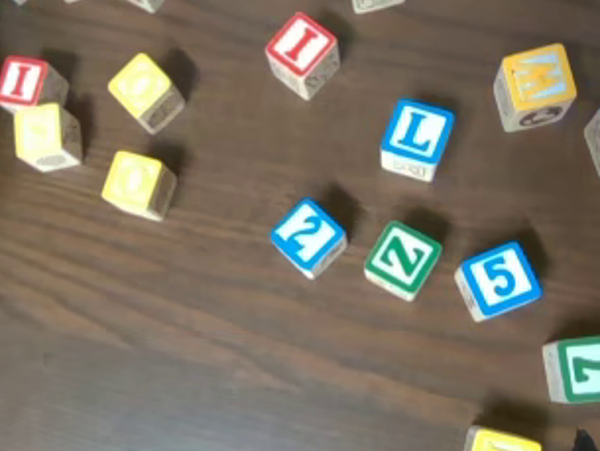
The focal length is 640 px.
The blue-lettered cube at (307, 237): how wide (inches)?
about 1.3in
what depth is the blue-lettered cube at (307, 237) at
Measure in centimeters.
about 33.9cm
